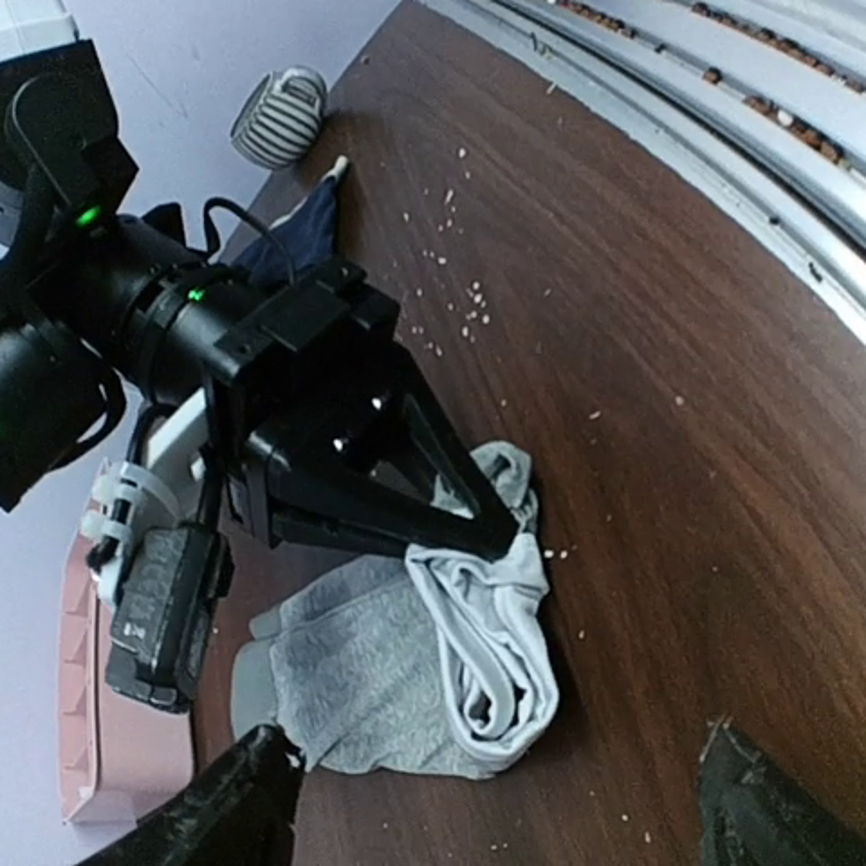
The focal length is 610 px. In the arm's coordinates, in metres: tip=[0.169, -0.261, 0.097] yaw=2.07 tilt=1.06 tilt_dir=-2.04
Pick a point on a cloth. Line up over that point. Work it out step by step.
Cloth: at (406, 666)
Where the gripper would land: (719, 724)
Offset right in the picture ~ -0.125 m
Offset up in the picture ~ 0.021 m
Picture right, in the arm's axes = (cos(yaw), sin(yaw)) = (cos(2.07), sin(2.07)) = (-0.479, 0.878)
Picture up, in the arm's axes = (-sin(yaw), cos(yaw)) = (-0.878, -0.479)
Move = offset right * picture right + offset up * picture up = -0.125 * (-0.479, 0.878) + 0.021 * (-0.878, -0.479) = (0.041, -0.120) m
Goal = tip + move = (0.169, -0.261) + (0.041, -0.120) = (0.210, -0.381) m
Length of the move = sqrt(0.041**2 + (-0.120)**2) = 0.127 m
Lined up before the move (within 0.02 m)? 0.127 >= 0.02, so no
